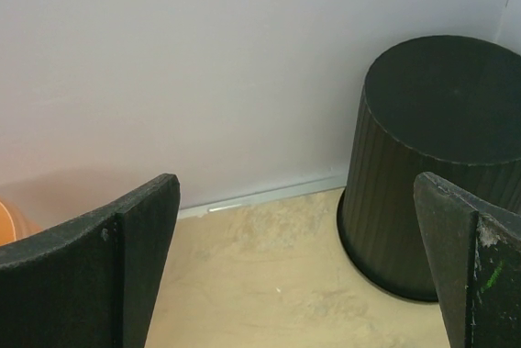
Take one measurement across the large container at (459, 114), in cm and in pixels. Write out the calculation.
Actual size: about 33.3 cm
Edges: (374, 282), (490, 43)
Size in the image = sqrt((490 - 374)^2 + (282 - 43)^2) = 266 px
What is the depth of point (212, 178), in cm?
62.8
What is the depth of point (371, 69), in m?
0.41
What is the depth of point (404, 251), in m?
0.46
